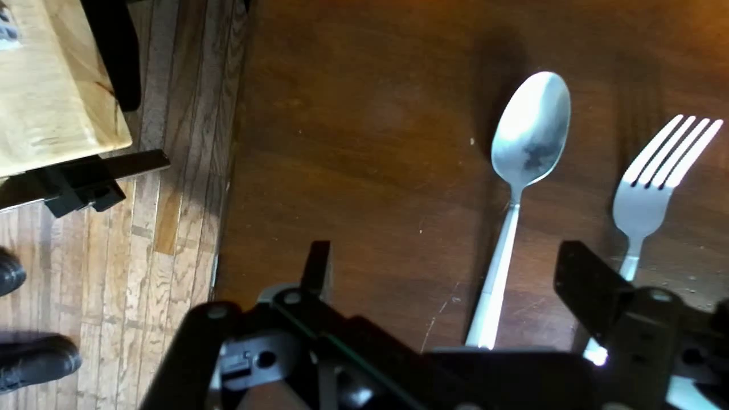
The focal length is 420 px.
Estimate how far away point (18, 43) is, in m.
0.187
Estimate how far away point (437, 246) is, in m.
0.229
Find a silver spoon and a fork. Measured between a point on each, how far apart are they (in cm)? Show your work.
Silver spoon: pixel (530, 138), depth ≈ 20.5 cm
Fork: pixel (649, 183), depth ≈ 21.3 cm
Offset in the image plane ≈ 6.7 cm
Depth offset = 21.3 - 20.5 = 0.8 cm
Total distance = sqrt(offset in the image plane^2 + depth offset^2) = sqrt(6.7^2 + 0.8^2) = 6.7 cm
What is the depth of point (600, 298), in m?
0.131
